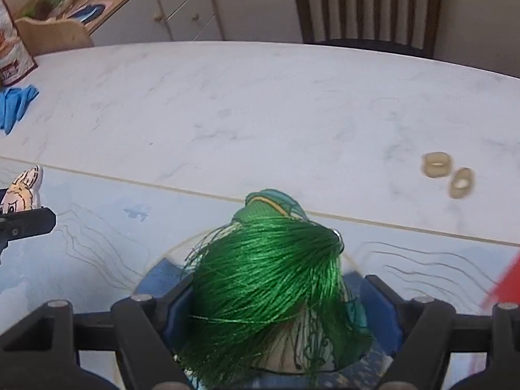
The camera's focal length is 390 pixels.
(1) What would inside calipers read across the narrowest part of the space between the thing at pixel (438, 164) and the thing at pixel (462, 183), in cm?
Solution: 1.1 centimeters
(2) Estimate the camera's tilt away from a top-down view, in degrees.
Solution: 39°
